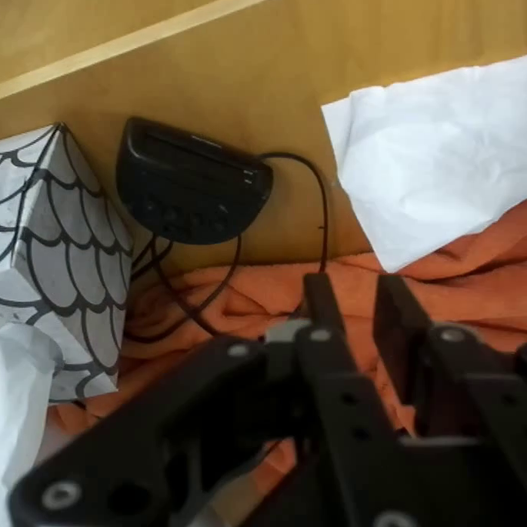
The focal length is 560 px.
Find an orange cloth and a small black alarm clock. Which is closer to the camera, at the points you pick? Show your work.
Orange cloth: at (524, 279), depth: about 43.0 cm
Small black alarm clock: at (195, 185), depth: about 34.6 cm
Comparison: 34.6 < 43.0
Closer to the camera: small black alarm clock
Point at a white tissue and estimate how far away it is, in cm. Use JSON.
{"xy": [455, 141], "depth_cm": 36.3}
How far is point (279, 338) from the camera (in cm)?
13.8
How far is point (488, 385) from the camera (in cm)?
10.1
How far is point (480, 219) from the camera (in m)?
0.359
